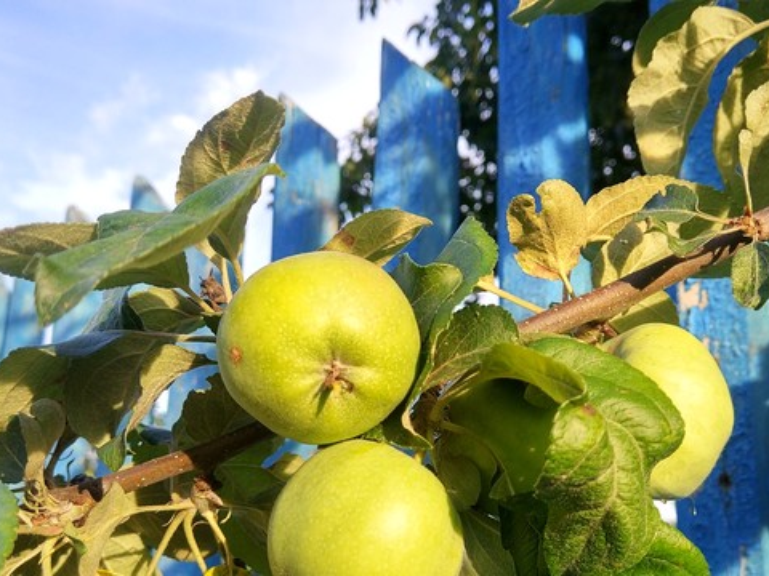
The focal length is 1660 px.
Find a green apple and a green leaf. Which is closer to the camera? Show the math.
Green apple: pixel (319, 346), depth ~ 51.6 cm
Green leaf: pixel (144, 242), depth ~ 46.3 cm
Comparison: 46.3 < 51.6
Closer to the camera: green leaf
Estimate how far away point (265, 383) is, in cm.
51.7
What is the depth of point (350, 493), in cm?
51.4
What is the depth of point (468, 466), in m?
0.552
